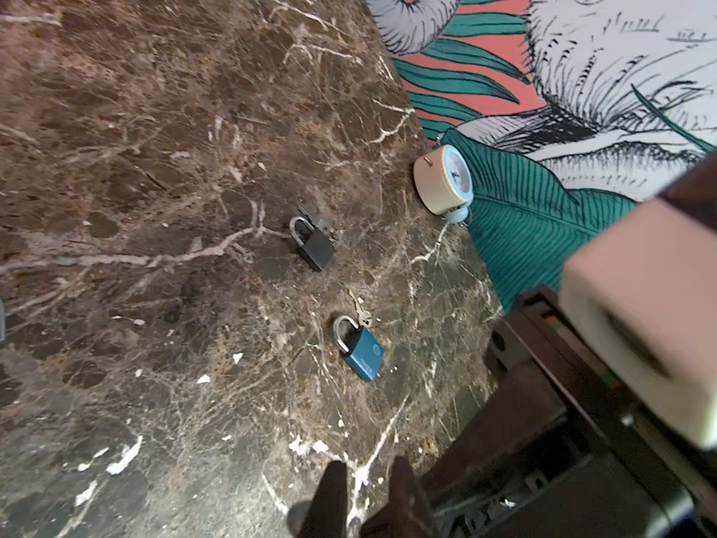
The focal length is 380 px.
The correct sideways move for the gripper to avoid the lock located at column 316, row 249 is to the right.
The answer for where the blue padlock is vertically in the image relative to the lock is down.
